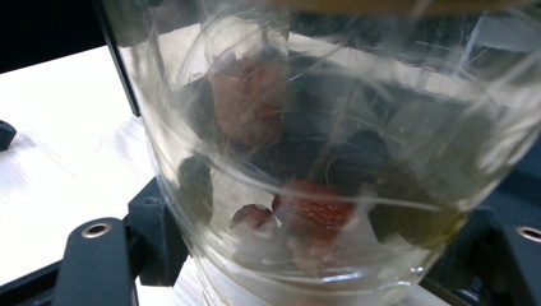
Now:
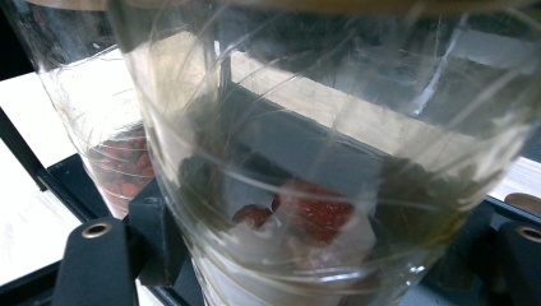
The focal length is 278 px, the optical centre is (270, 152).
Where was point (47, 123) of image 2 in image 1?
hidden
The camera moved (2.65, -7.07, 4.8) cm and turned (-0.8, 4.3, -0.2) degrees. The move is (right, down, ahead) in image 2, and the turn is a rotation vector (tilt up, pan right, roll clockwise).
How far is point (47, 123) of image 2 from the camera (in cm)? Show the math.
In image 1: hidden, so can't triangulate
Depth by eye ≈ 28.2 cm
